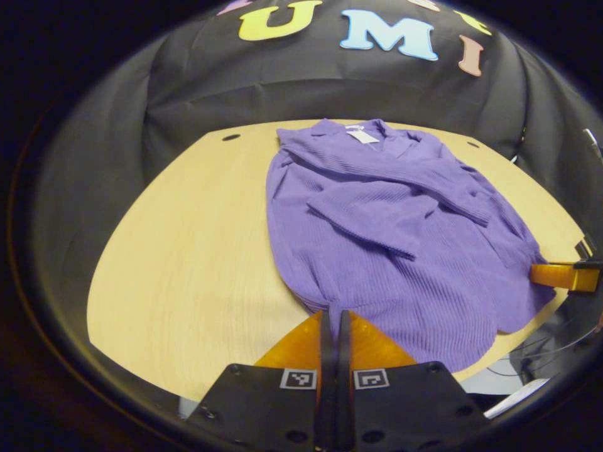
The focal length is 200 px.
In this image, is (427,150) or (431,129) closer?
(427,150)

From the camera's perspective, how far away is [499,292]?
123mm

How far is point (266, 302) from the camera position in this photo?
0.167 m

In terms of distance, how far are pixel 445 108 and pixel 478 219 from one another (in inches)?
29.77

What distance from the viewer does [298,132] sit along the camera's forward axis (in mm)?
493

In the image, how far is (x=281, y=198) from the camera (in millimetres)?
274

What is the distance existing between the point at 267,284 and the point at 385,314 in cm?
11.0

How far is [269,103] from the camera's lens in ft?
2.147

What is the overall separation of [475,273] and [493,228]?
123 millimetres

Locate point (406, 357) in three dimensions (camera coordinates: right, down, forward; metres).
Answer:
(0.049, 0.076, 0.070)

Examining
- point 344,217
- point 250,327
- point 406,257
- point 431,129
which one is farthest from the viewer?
point 431,129

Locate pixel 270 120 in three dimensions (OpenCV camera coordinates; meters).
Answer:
(-0.145, -0.483, 0.712)

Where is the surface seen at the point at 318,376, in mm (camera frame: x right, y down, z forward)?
(4, 71, 62)

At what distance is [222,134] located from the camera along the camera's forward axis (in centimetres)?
63.5

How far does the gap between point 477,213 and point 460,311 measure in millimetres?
182

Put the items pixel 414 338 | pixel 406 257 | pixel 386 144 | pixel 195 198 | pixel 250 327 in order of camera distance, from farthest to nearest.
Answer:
pixel 386 144 → pixel 195 198 → pixel 406 257 → pixel 250 327 → pixel 414 338

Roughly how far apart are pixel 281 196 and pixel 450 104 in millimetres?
887

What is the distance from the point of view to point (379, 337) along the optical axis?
0.095 metres

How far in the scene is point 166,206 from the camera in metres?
0.306

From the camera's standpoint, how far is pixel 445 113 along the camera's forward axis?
22.49 inches

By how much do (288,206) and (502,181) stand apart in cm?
52.8

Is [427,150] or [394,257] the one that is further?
[427,150]

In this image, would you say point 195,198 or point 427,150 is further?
point 427,150
